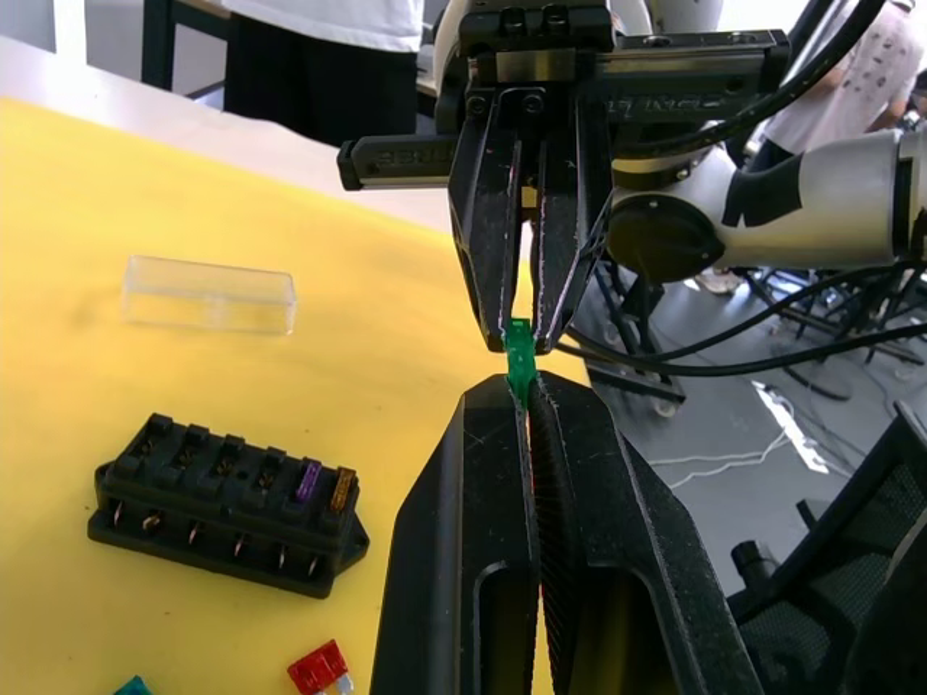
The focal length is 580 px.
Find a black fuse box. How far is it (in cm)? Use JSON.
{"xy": [197, 498], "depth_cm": 20.7}
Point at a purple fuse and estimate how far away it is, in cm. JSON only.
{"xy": [313, 466], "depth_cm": 22.3}
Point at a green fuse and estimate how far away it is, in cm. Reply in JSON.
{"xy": [519, 340], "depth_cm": 9.7}
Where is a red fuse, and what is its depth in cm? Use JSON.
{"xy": [320, 669], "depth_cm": 19.3}
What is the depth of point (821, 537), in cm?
62.0
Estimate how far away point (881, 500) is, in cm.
56.1
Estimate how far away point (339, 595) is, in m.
0.22
